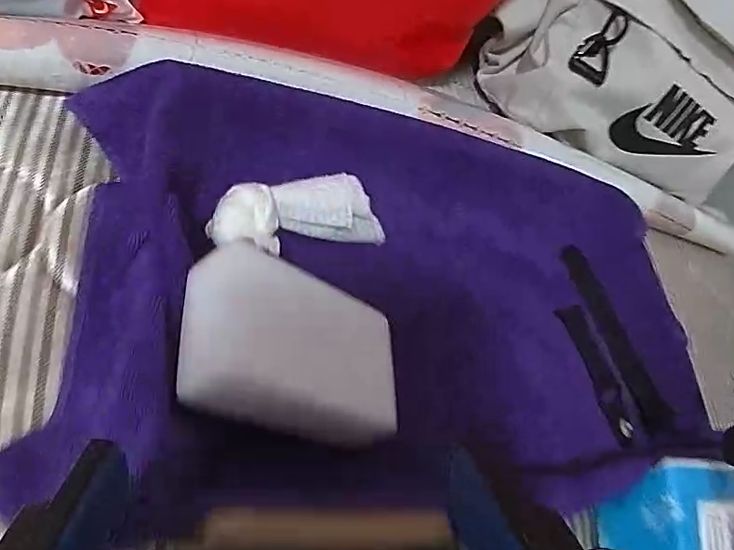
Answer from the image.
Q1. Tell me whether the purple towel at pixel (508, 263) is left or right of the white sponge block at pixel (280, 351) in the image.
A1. right

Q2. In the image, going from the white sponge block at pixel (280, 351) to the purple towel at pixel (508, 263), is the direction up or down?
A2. up

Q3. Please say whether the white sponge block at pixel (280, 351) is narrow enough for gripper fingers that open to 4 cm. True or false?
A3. false

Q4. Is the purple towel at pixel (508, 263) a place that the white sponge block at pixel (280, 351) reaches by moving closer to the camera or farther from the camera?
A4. farther

